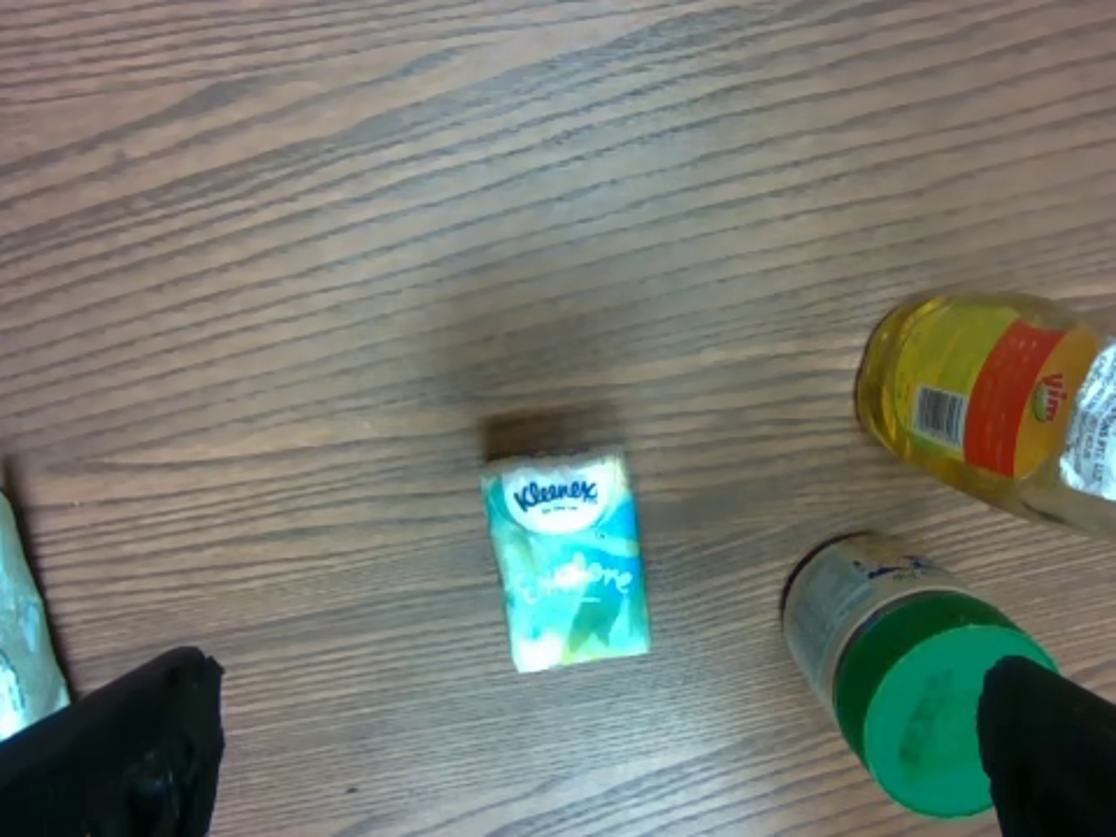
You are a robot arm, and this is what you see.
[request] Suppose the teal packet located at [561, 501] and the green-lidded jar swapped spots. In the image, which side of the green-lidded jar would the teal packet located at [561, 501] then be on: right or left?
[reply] right
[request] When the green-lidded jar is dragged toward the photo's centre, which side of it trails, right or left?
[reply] right
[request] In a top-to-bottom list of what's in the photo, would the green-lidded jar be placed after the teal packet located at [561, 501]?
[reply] yes
